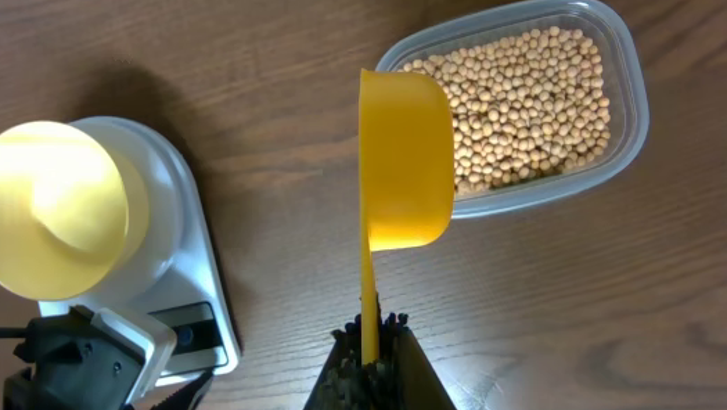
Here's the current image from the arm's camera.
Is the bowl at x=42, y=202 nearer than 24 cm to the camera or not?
No
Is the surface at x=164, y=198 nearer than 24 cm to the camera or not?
No
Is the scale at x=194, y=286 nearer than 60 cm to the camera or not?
Yes
